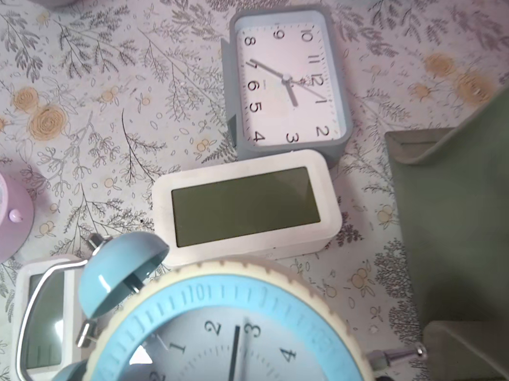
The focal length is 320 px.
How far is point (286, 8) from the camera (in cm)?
31.7
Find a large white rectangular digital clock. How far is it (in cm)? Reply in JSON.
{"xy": [258, 206], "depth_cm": 24.7}
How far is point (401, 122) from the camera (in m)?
0.316
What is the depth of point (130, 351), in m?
0.091
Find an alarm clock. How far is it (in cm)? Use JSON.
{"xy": [288, 110], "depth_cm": 29.1}
